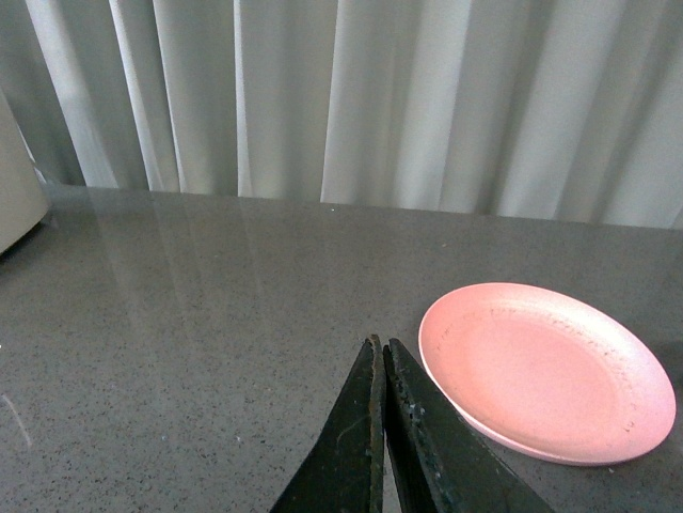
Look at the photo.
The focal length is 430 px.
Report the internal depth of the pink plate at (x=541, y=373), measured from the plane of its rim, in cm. 2
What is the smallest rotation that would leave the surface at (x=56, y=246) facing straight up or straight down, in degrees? 0
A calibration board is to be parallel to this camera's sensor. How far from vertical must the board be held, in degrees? 30
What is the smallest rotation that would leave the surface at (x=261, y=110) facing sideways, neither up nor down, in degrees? 9
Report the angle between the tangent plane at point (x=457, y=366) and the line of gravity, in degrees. 86
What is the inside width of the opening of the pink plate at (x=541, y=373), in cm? 21
